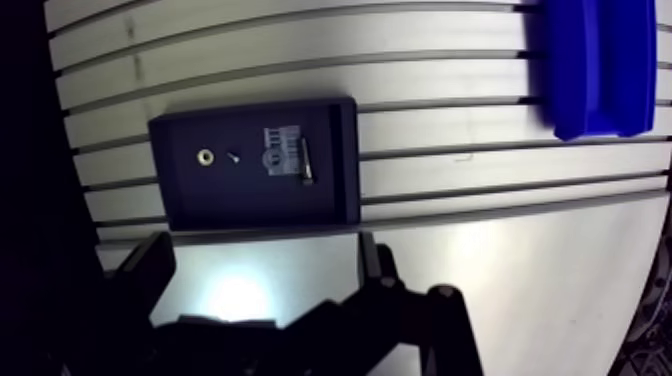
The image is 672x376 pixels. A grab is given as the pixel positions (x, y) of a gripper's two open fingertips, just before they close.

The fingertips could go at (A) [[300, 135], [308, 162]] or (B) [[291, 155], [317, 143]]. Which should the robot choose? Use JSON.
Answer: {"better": "B", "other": "finger_hits_object"}

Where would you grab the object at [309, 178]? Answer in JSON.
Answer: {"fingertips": [[294, 155], [316, 152]]}

